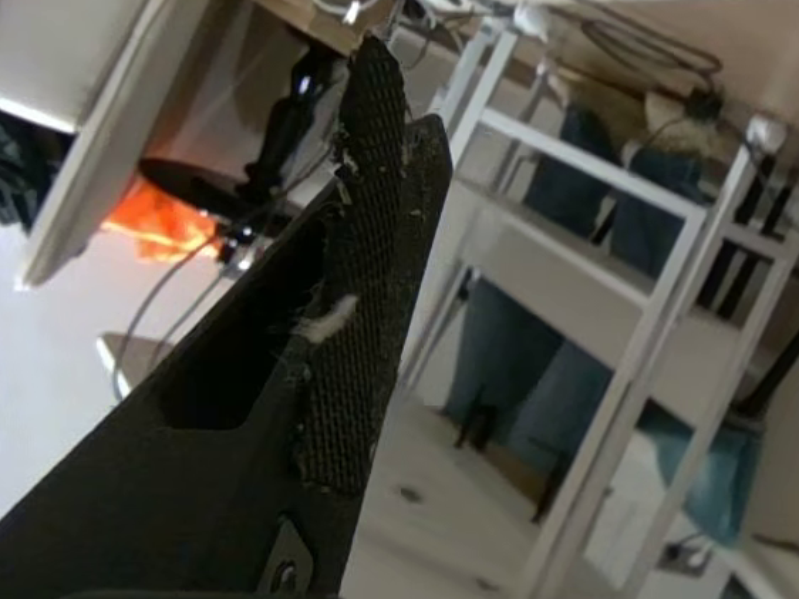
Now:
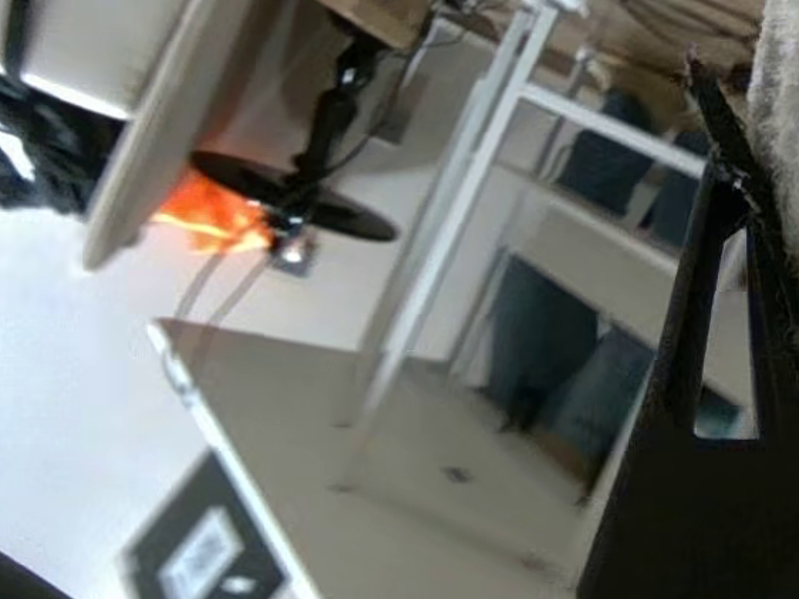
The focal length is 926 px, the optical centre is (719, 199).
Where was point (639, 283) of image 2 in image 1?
[601, 308]
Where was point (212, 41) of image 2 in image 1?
[164, 53]
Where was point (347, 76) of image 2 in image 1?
[303, 84]
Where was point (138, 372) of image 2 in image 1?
[83, 392]
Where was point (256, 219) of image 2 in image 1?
[207, 229]
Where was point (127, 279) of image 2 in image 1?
[71, 292]
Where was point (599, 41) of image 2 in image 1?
[559, 57]
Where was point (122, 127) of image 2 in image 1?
[70, 140]
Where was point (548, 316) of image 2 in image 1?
[511, 336]
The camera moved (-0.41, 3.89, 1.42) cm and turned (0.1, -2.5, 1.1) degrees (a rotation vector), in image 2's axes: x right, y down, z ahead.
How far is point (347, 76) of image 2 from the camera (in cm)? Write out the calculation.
In image 1: (303, 84)
Lens distortion: small
Corrected for the turn = (303, 84) rotated by (-0.1, 2.5, -1.1) degrees = (349, 95)
Shift in y = 95 − 76 = 19 px
Pixels from centre = 95 − 199 = -104 px
Depth = (focal length × move down − pixels from centre × move ahead) ÷ shift = (926 × 3.89 − (-104) × 1.42) ÷ 19 = (3602.14 − (-147.68)) ÷ 19 = 3749.82 ÷ 19 = 197.4 cm
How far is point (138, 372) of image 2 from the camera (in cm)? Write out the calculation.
In image 1: (83, 392)
Lens distortion: too large to triangulate
Depth by eye ≈ 199.3 cm
